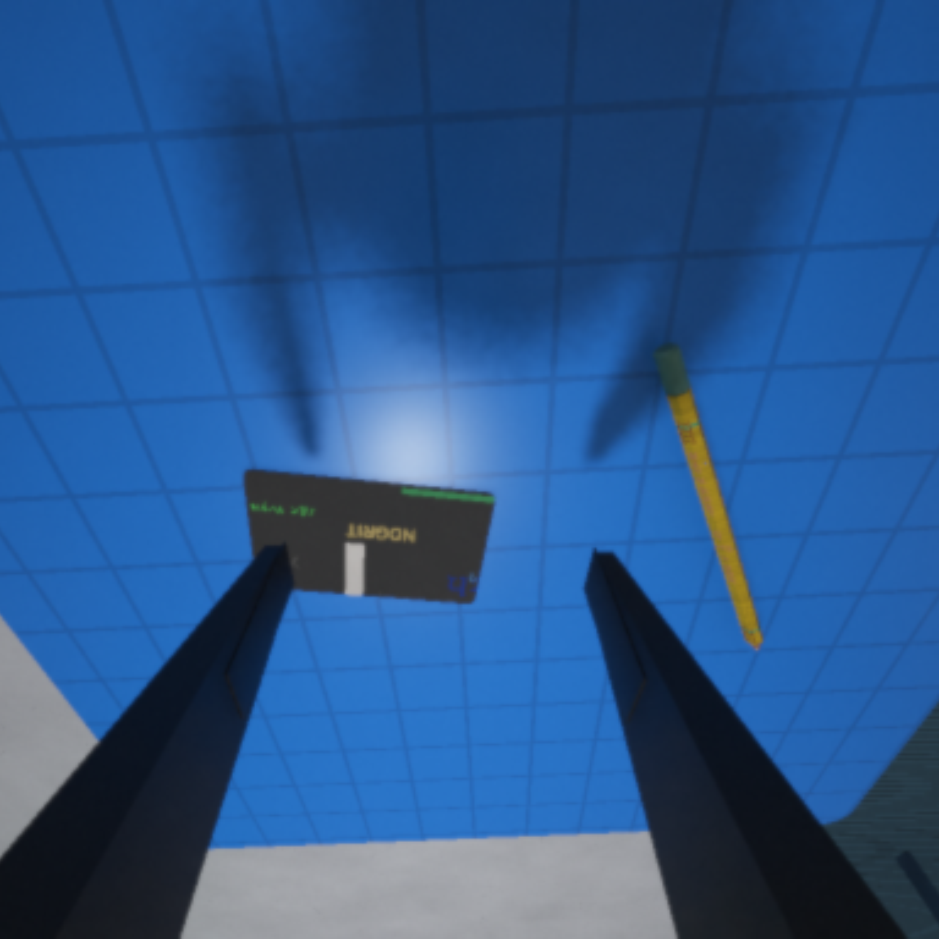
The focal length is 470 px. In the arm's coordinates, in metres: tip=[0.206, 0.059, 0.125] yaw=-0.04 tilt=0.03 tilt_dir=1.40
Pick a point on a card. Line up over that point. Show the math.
Card: at (372, 534)
Going straight down, the gripper lands at: (441, 494)
Offset right in the picture ≈ -0.024 m
Offset up in the picture ≈ -0.018 m
Picture right, in the arm's axes = (cos(yaw), sin(yaw)) = (cos(-0.04), sin(-0.04)) = (0.999, -0.040)
Picture up, in the arm's axes = (-sin(yaw), cos(yaw)) = (0.040, 0.999)
Move = offset right × picture right + offset up × picture up = -0.024 × (0.999, -0.040) + (-0.018) × (0.040, 0.999) = (-0.025, -0.017) m
Goal = tip + move = (0.206, 0.059) + (-0.025, -0.017) = (0.181, 0.042) m
Distance to move = √((-0.025)² + (-0.017)²) = 0.030 m
Lined up before the move (within 0.02 m)? 0.030 ≥ 0.02, so no
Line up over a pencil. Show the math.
Pencil: at (707, 485)
Going straight down, the gripper lands at: (441, 494)
Offset right in the picture ≈ 0.088 m
Offset up in the picture ≈ 0.010 m
Picture right, in the arm's axes = (cos(yaw), sin(yaw)) = (cos(-0.04), sin(-0.04)) = (0.999, -0.040)
Picture up, in the arm's axes = (-sin(yaw), cos(yaw)) = (0.040, 0.999)
Move = offset right × picture right + offset up × picture up = 0.088 × (0.999, -0.040) + 0.010 × (0.040, 0.999) = (0.088, 0.006) m
Goal = tip + move = (0.206, 0.059) + (0.088, 0.006) = (0.294, 0.065) m
Distance to move = √(0.088² + 0.006²) = 0.088 m
Lined up before the move (within 0.02 m)? 0.088 ≥ 0.02, so no
